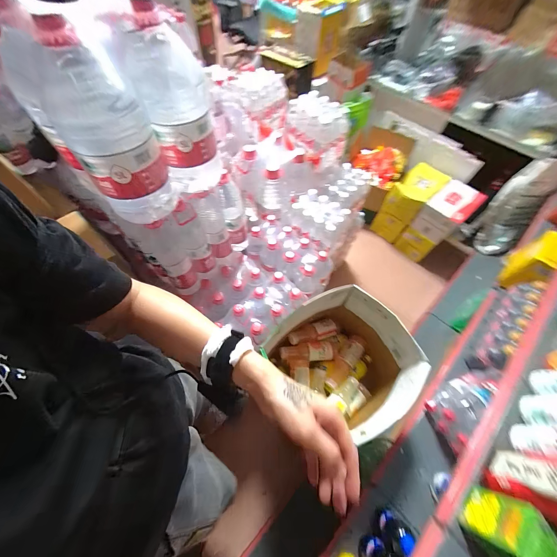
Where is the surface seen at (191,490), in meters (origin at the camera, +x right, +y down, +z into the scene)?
(-0.165, 0.401, 0.456)

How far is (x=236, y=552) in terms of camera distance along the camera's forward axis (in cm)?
87.1

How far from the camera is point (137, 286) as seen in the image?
34.6 centimetres

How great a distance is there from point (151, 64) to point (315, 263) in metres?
0.725

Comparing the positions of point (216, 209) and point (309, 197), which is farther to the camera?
point (309, 197)

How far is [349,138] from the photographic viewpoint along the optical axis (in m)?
1.741

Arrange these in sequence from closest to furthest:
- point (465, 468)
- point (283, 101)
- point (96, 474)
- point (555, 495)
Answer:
point (96, 474) < point (555, 495) < point (465, 468) < point (283, 101)

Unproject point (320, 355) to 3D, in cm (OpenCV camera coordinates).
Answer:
(14.3, 26.5, 82.6)

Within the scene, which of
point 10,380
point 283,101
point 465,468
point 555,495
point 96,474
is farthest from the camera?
point 283,101

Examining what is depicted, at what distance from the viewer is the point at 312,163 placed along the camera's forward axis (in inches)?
43.76

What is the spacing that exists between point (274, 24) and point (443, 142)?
1473mm

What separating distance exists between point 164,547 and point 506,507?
21.25 inches

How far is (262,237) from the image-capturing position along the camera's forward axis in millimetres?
1059

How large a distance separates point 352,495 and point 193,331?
26.6 centimetres

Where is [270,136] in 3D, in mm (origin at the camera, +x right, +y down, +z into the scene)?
(-34, -638, 1084)

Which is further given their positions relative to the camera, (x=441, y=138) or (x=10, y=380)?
(x=441, y=138)

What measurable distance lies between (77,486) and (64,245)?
245 millimetres

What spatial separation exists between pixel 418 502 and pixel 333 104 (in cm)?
139.4

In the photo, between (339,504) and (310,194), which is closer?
(339,504)

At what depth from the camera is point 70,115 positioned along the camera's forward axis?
1.309 ft

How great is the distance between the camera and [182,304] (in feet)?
1.161

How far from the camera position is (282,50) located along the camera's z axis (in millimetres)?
1417

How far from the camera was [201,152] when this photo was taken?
56.7cm
